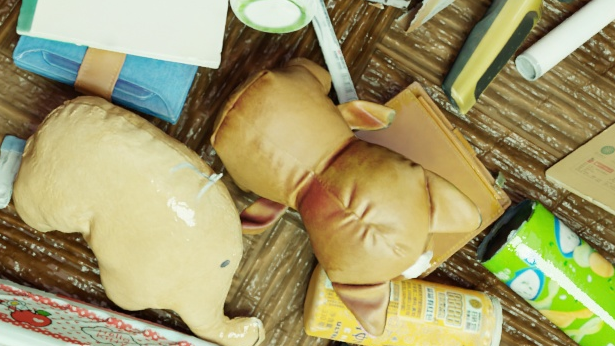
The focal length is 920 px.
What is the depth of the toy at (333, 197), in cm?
67.1
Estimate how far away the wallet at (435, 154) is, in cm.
74.5
